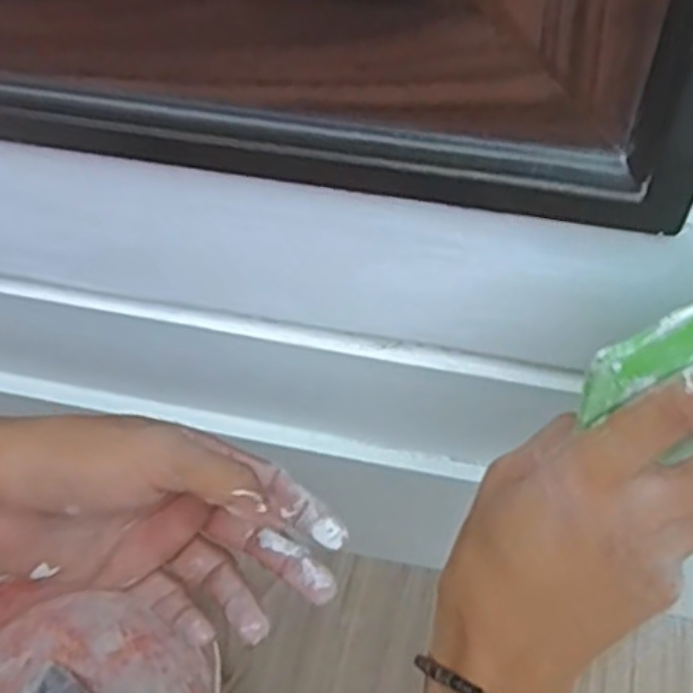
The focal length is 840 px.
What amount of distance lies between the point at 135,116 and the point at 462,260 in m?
0.133

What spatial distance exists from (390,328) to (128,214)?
12.7 centimetres

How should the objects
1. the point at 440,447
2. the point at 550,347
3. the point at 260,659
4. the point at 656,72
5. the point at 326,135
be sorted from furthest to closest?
the point at 260,659, the point at 440,447, the point at 550,347, the point at 326,135, the point at 656,72

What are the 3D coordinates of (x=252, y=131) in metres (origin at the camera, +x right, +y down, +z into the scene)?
(-0.032, -0.075, 0.301)

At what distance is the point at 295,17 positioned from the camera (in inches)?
10.27

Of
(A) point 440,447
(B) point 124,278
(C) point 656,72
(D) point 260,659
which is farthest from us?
(D) point 260,659

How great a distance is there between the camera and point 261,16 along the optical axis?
0.867 ft

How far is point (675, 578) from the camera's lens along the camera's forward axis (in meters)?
0.309

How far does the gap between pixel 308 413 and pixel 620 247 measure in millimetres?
248

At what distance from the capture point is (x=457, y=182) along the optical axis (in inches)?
11.48

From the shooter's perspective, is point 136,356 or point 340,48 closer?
point 340,48

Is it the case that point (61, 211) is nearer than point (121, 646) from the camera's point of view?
Yes

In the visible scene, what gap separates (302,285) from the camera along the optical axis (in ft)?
1.279

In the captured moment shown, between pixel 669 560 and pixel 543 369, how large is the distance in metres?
0.115

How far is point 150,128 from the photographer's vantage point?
1.025ft

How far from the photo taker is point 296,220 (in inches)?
13.63

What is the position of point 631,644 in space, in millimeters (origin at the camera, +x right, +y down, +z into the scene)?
(208, 217, 596)

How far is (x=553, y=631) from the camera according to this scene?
30.4 centimetres

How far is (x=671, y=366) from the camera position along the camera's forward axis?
0.937 feet

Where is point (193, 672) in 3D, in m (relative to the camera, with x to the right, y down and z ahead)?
(-0.109, 0.235, 0.611)

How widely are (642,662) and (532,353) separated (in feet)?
1.088

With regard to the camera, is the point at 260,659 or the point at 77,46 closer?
the point at 77,46

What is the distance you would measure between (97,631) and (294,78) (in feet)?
1.597
